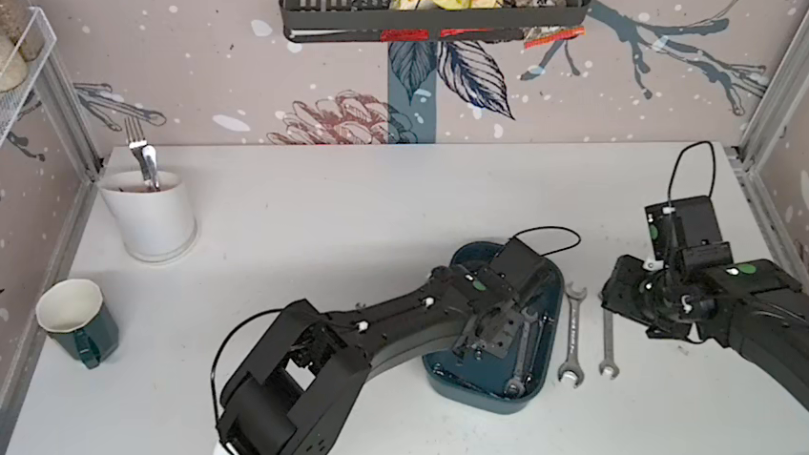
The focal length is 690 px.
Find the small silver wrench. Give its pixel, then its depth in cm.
(608, 364), 97.2 cm
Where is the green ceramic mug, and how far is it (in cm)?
(72, 311), 96.3 cm
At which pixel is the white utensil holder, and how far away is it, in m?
(156, 226), 1.029 m
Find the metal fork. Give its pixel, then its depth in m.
(144, 151), 1.077 m
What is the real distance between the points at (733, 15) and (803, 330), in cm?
72.1
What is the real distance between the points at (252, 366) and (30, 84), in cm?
53.2
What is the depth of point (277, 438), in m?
0.564
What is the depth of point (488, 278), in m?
0.798
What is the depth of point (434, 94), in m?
1.209
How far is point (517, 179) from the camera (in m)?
1.206
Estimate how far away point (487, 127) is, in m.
1.254
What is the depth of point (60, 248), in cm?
118.2
